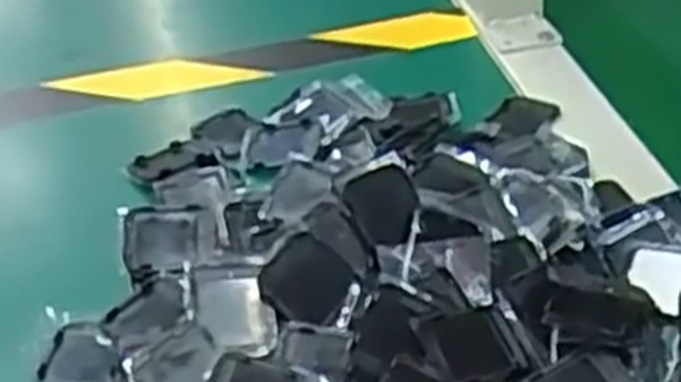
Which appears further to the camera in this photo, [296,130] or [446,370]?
[296,130]

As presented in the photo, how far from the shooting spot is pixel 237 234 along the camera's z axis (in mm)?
476

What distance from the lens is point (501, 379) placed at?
395 millimetres

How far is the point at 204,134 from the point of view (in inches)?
23.05

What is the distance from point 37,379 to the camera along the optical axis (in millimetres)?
445

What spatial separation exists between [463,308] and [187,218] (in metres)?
0.145

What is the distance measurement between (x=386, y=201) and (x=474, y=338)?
0.241 feet

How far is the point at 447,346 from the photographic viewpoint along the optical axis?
40.1cm

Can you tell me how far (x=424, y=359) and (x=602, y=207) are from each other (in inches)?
5.38

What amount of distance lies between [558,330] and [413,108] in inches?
8.12

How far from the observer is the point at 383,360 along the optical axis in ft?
1.289

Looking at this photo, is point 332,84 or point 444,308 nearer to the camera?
point 444,308

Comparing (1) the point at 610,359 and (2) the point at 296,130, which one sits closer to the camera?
(1) the point at 610,359

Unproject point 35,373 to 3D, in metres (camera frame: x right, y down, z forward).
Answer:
(-0.124, 0.075, 0.447)

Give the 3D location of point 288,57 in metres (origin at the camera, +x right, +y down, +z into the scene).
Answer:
(-0.030, -0.079, 0.652)

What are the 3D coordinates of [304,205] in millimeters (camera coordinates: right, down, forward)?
(-15, 7, 466)

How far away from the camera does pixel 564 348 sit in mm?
397

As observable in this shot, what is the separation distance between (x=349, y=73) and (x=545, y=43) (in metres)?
0.118

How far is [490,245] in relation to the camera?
1.439ft

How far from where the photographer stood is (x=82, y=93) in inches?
25.07

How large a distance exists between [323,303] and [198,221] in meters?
0.089
